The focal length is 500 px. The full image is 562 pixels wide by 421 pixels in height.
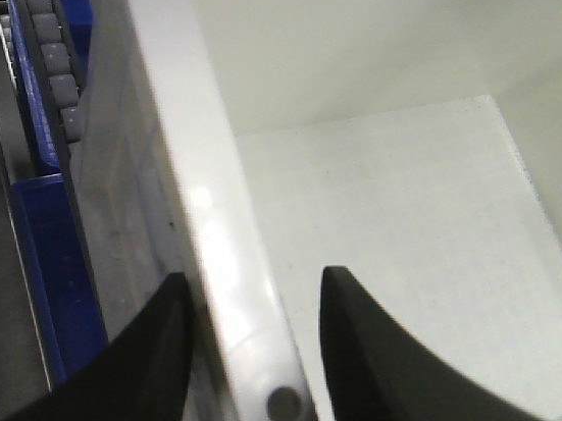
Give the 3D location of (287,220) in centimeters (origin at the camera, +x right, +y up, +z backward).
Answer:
(0.4, -0.7, -34.3)

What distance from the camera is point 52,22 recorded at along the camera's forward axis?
0.446 m

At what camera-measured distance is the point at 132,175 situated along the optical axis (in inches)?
6.72

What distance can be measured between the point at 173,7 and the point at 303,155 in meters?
0.263

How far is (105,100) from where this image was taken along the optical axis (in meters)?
0.159

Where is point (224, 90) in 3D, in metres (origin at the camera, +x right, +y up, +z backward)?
(-0.031, 0.066, -0.273)

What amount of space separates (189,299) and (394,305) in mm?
272

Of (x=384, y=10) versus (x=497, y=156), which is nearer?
(x=384, y=10)

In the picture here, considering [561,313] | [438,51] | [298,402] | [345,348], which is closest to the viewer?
[298,402]

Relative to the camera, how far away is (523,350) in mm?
391

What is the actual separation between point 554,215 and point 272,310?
0.411 metres

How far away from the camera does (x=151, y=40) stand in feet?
0.343

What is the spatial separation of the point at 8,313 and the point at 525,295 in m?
0.376

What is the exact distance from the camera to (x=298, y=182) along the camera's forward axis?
1.182 ft

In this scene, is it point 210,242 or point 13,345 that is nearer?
point 210,242

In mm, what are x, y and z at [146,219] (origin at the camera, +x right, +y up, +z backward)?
(-45, -3, -167)

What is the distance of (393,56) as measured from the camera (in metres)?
0.304

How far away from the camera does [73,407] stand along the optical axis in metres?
0.068

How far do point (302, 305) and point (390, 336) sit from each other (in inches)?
11.22

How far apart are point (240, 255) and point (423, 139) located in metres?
0.344

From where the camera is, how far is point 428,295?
37.1 cm

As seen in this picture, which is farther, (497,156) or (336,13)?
(497,156)

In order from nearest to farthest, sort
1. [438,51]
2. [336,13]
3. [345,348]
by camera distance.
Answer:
1. [345,348]
2. [336,13]
3. [438,51]
